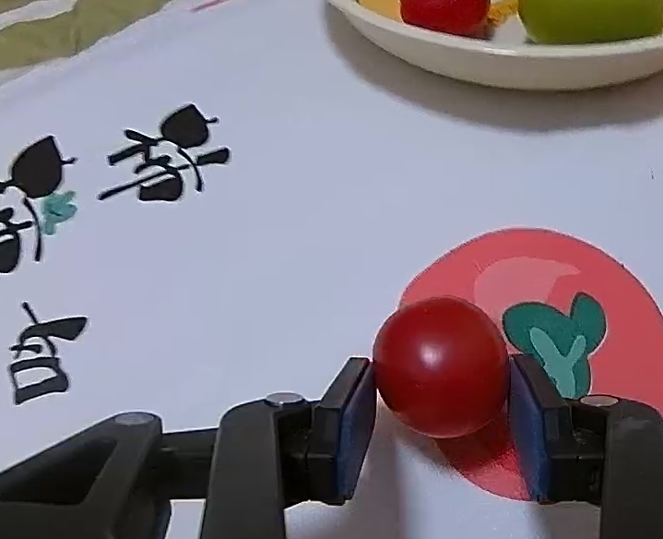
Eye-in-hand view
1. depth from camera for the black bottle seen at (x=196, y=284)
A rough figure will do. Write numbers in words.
black bottle not found
